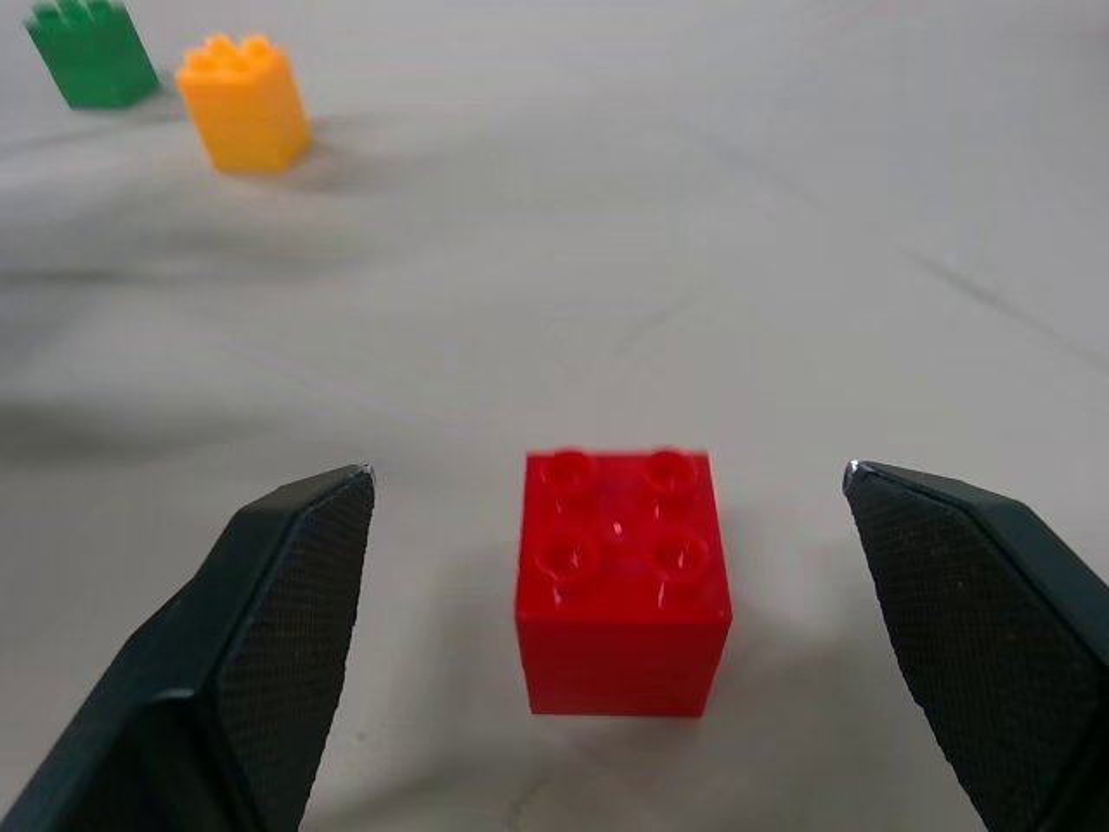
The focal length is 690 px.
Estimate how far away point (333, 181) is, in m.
0.266
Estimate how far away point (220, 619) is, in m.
0.061
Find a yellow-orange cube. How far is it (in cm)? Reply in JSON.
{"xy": [248, 104], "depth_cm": 24.5}
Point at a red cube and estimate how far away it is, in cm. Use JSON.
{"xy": [622, 578], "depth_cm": 9.9}
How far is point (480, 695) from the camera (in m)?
0.121
